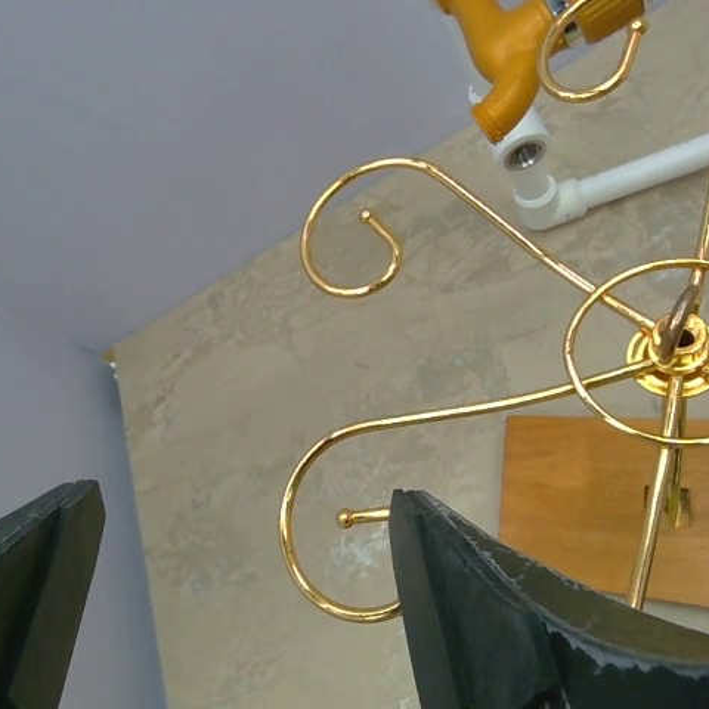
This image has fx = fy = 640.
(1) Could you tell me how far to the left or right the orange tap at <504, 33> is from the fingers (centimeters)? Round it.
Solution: Right: 11cm
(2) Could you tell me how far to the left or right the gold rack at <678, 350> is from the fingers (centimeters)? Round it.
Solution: Right: 12cm
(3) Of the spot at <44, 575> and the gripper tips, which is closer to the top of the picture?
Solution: The gripper tips
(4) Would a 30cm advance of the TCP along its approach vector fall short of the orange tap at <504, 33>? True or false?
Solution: False
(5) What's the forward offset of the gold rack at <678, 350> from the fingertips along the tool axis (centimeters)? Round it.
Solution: Around 3cm
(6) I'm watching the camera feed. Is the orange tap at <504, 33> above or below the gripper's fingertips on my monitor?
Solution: Above
